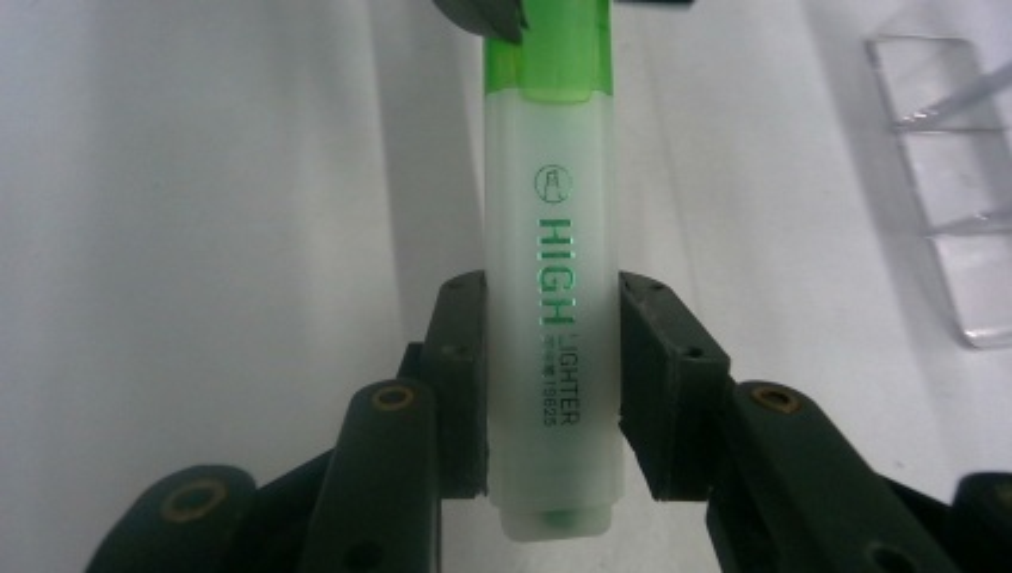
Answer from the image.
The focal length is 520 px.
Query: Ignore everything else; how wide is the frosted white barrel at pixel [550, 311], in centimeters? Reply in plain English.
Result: For the frosted white barrel at pixel [550, 311], the width is 2.0cm.
